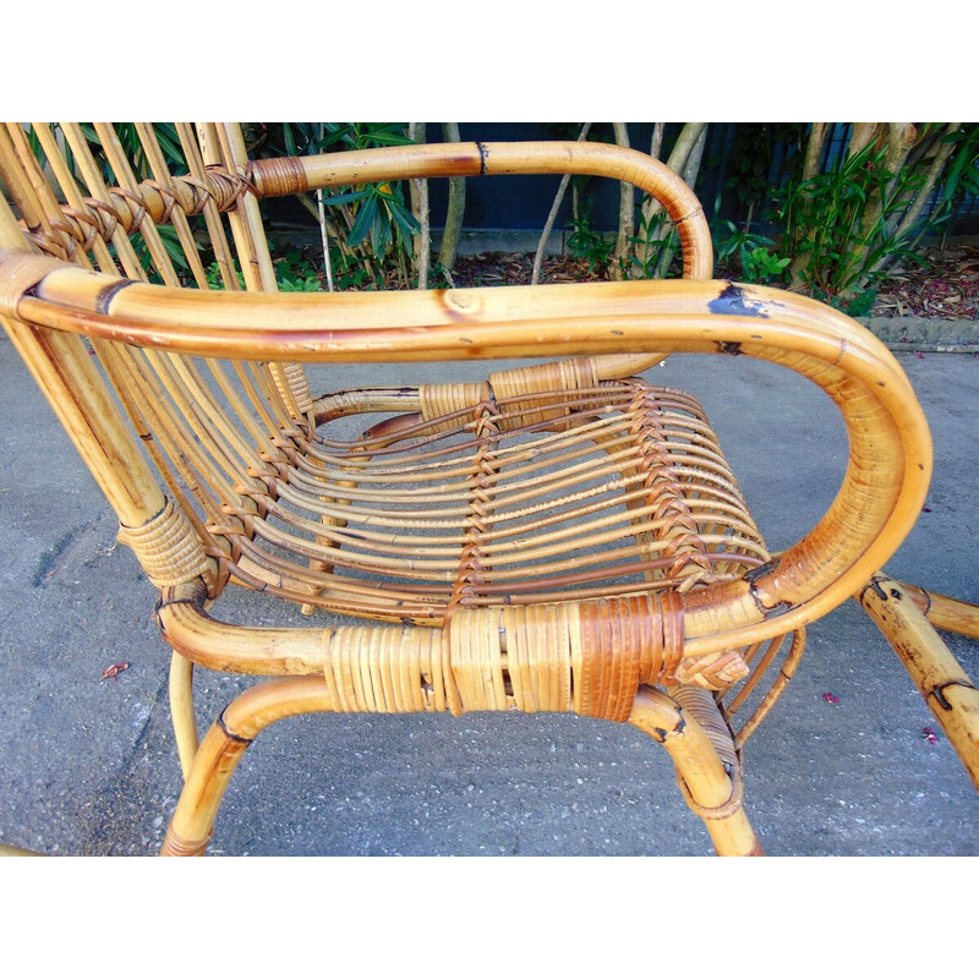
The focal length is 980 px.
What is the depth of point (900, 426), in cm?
56.1
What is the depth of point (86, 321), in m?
0.572
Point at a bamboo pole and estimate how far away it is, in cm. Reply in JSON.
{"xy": [698, 771], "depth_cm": 69.4}
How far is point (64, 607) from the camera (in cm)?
114.4
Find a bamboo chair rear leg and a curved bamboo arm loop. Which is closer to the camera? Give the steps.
Bamboo chair rear leg: pixel (231, 753), depth ≈ 73.4 cm
Curved bamboo arm loop: pixel (492, 165), depth ≈ 92.4 cm
Compare the depths: 73.4 < 92.4
Closer: bamboo chair rear leg
